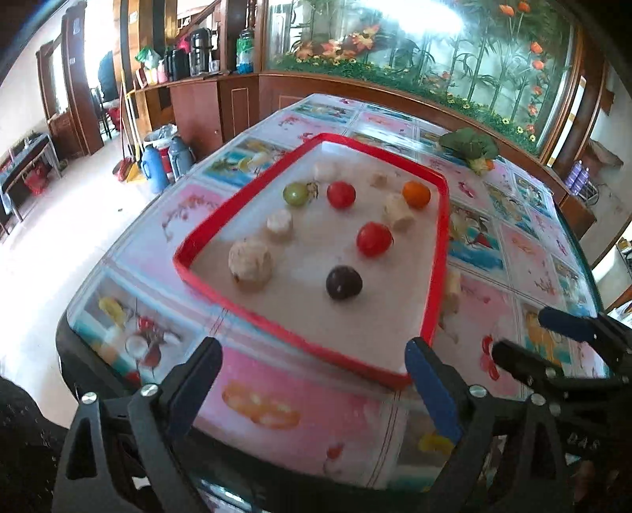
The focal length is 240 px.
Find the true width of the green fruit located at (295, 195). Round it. It measures about 0.03m.
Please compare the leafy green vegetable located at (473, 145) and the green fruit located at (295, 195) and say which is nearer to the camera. The green fruit is the nearer one.
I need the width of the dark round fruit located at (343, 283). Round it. 0.03m or so.
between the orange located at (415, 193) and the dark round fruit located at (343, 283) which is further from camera the orange
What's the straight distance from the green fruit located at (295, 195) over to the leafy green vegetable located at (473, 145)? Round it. 0.42m or so.
